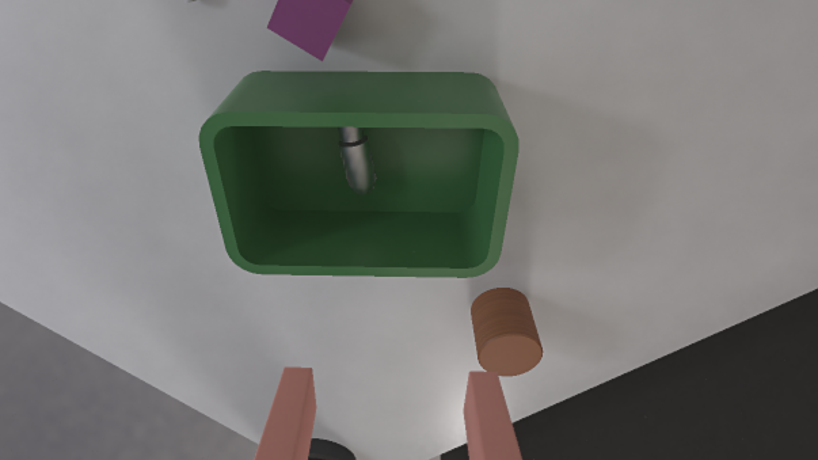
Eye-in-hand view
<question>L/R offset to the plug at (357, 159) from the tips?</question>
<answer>23 mm to the left, approximately.</answer>
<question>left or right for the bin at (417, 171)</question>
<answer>Right, that's it.</answer>
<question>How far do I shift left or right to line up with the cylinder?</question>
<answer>Looks like 78 mm to the right.</answer>
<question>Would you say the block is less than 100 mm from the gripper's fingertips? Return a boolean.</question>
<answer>False</answer>
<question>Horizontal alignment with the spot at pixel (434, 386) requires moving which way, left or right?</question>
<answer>Looks like right.</answer>
